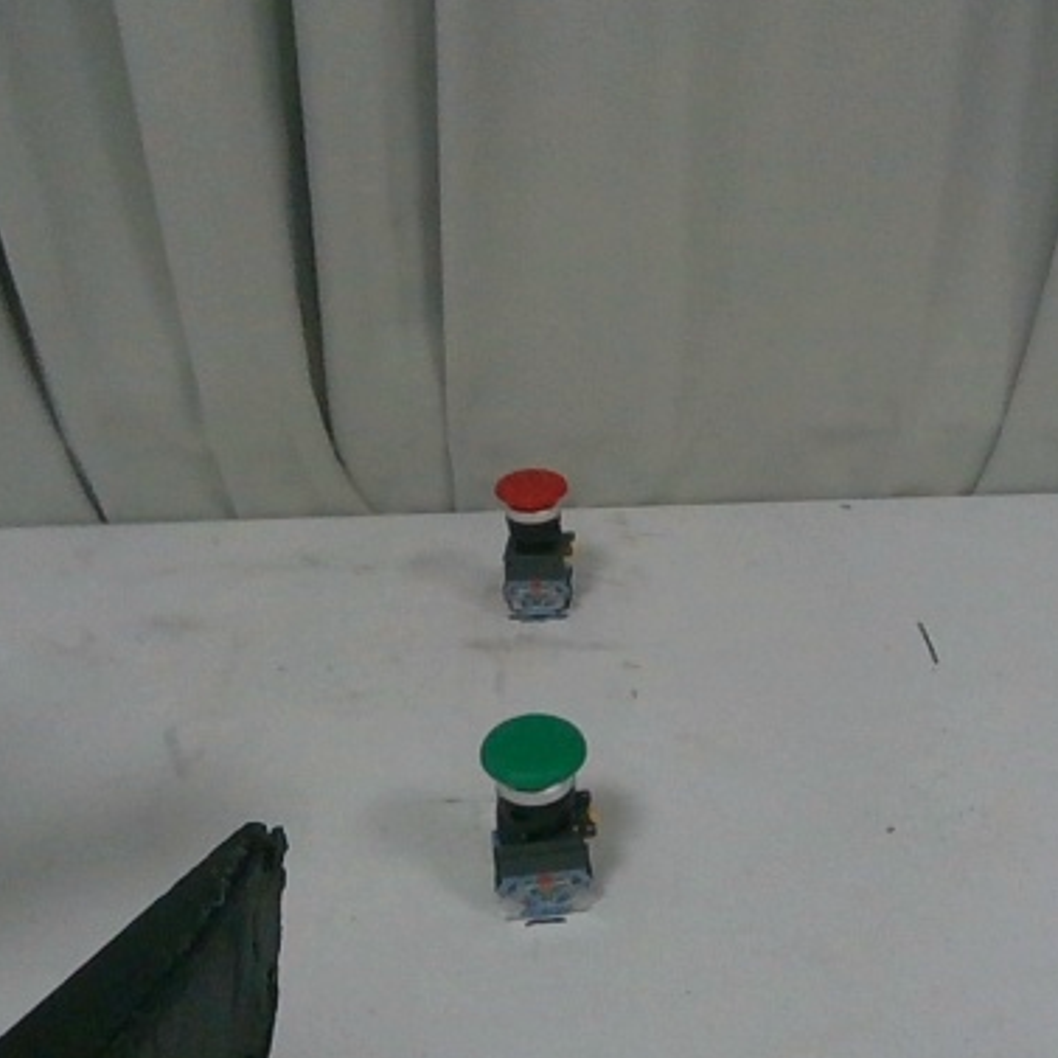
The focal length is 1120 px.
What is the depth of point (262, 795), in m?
0.505
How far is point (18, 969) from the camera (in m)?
0.424
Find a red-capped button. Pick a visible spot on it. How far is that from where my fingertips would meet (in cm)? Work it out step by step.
Where the fingertips would meet: pixel (693, 828), depth ≈ 10.0 cm
Red-capped button: pixel (531, 492), depth ≈ 59.0 cm
Forward = object depth − fingertip depth = 59.0 − 10.0 = 49.0 cm
Right of the fingertips ≈ -4.7 cm
Down from the fingertips ≈ -6.7 cm
Total distance = √(forward² + right² + down²) = √(49.0² + (-4.7)² + (-6.7)²) = 49.7 cm
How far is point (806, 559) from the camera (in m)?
0.667
